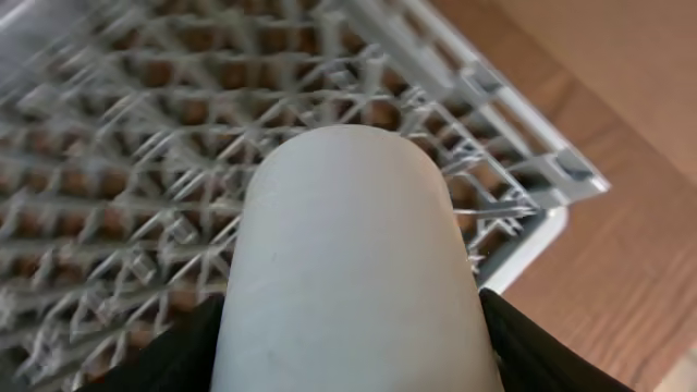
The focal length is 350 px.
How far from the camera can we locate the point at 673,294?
1.175ft

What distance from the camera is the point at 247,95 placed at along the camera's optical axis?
348 millimetres

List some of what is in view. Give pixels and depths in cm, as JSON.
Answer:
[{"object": "rack", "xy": [121, 163], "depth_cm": 33.9}, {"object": "pale-green cup", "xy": [349, 250], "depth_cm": 7.3}]

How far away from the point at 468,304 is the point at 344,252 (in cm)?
3.0

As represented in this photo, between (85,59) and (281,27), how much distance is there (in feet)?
0.640

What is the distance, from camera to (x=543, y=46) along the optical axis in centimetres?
37.6

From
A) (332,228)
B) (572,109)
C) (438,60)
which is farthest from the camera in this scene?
(572,109)

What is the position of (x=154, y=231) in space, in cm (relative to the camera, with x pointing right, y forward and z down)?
(-18.1, 33.4, 3.5)

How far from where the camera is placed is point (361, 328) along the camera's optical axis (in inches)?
2.51

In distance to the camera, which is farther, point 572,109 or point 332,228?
point 572,109

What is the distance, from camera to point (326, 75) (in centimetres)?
34.9

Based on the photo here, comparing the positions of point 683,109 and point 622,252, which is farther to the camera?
point 622,252

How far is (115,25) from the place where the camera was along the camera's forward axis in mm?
346

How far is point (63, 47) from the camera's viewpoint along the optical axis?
13.48 inches

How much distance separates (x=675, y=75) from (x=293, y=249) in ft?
1.250

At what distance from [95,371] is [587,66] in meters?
0.444

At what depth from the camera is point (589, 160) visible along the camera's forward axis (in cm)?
36.6

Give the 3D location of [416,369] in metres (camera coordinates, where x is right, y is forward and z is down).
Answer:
(0.012, 0.061, 0.031)
